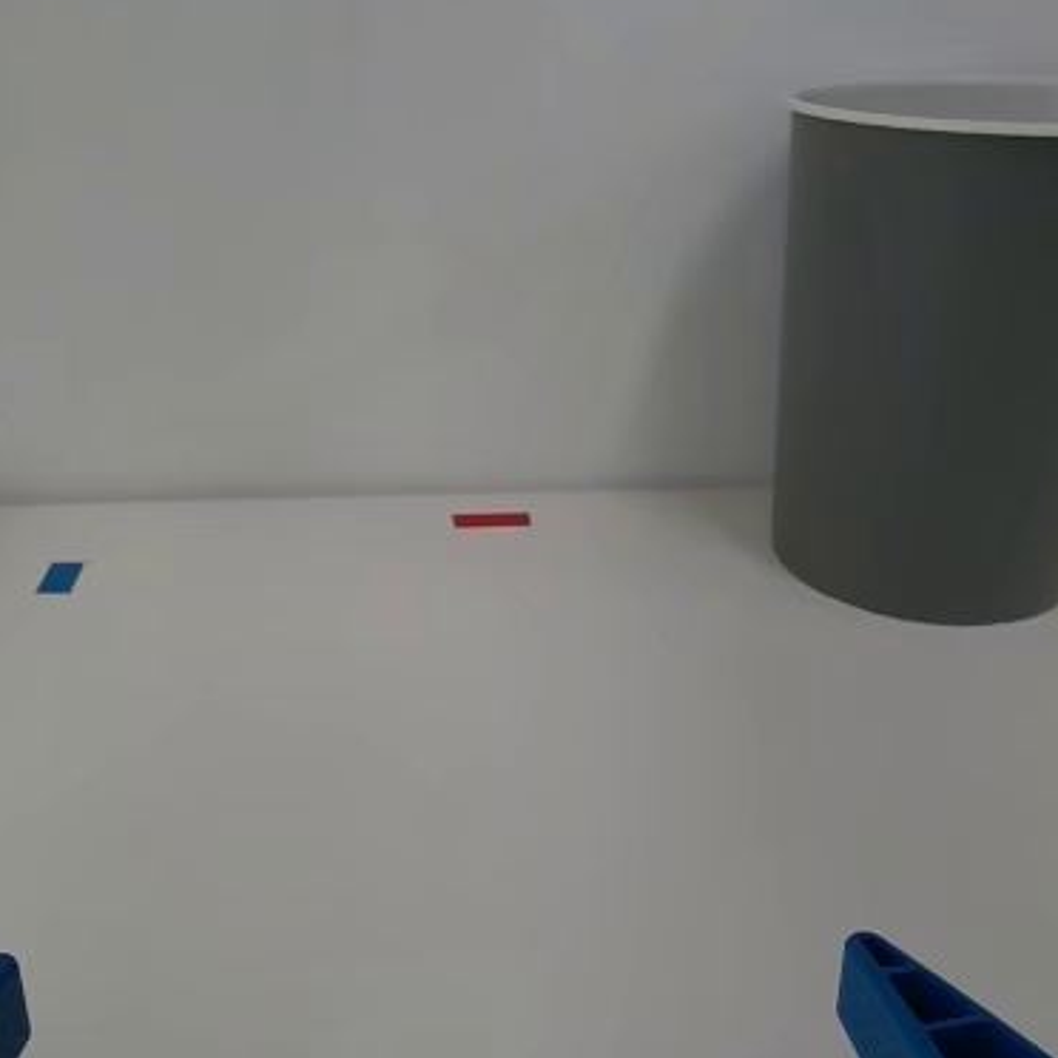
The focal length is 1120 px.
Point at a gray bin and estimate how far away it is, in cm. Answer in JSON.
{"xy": [957, 385], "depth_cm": 49.1}
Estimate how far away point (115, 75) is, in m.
0.574
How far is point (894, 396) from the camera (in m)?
0.508
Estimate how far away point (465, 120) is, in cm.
59.1
